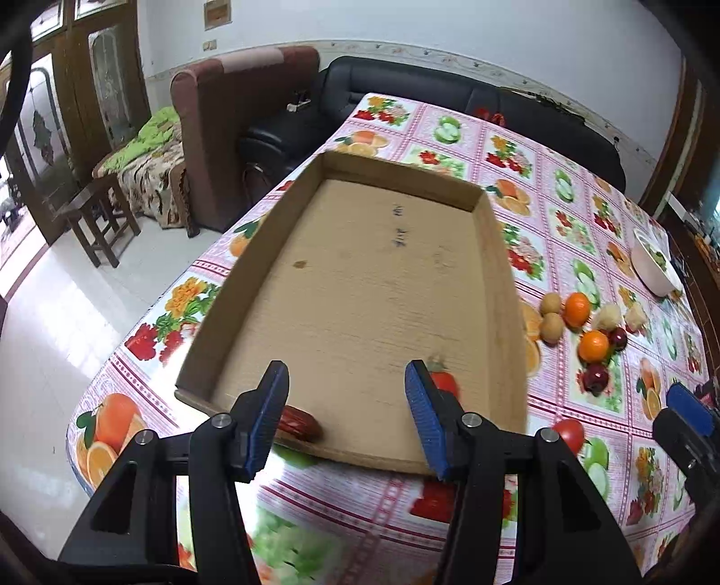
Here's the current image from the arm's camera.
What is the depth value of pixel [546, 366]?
19.4 cm from the camera.
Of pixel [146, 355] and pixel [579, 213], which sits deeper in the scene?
I'd go with pixel [579, 213].
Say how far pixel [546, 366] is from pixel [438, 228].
Just about 18.0 cm.
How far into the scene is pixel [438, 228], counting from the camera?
Depth: 28.3 cm.
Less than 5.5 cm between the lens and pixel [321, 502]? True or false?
False.
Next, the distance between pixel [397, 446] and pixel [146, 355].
They're about 19.4 cm apart.
